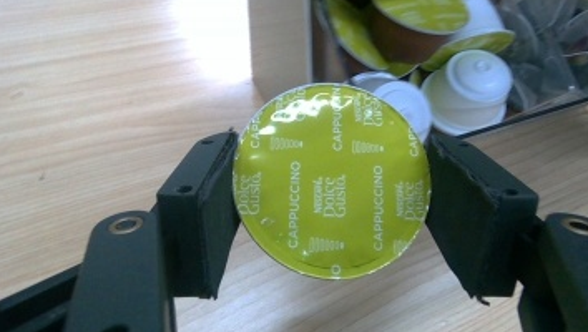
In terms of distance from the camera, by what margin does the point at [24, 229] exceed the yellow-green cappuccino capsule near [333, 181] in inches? 4.8 inches.
